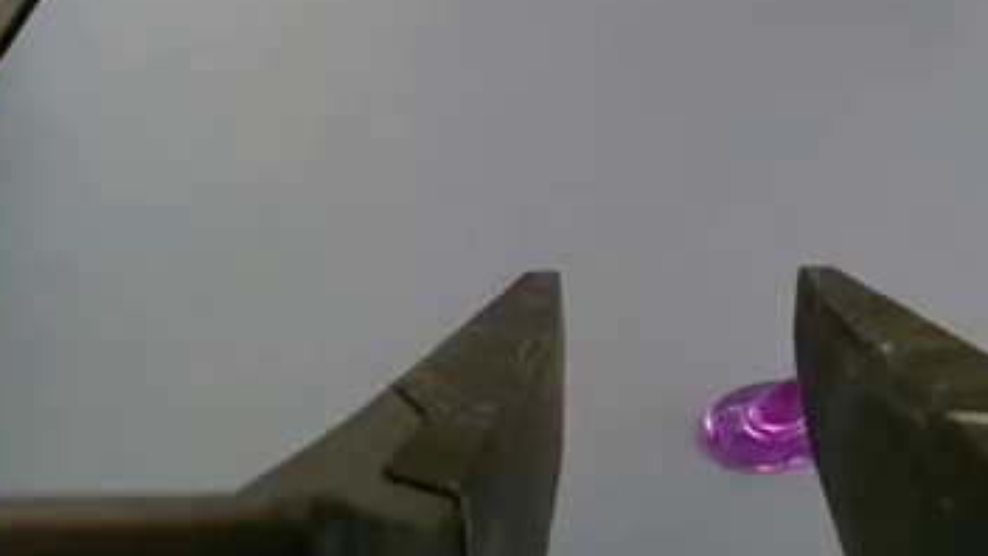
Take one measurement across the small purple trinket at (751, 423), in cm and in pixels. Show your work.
Real size ≈ 1.4 cm
Edges: (744, 385), (761, 473)
Size in the image = √((761 - 744)² + (473 - 385)²) = 90 px
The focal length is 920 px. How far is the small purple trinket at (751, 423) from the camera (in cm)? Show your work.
Distance from the camera = focal length · real size / size in the image = 920 · 1.4 / 90 = 14.3 cm
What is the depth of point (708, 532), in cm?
14.2
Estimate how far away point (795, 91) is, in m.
0.19
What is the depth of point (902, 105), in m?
0.19
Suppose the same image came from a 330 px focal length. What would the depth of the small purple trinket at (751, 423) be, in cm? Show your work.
Distance from the camera = focal length · real size / size in the image = 330 · 1.4 / 90 = 5.1 cm
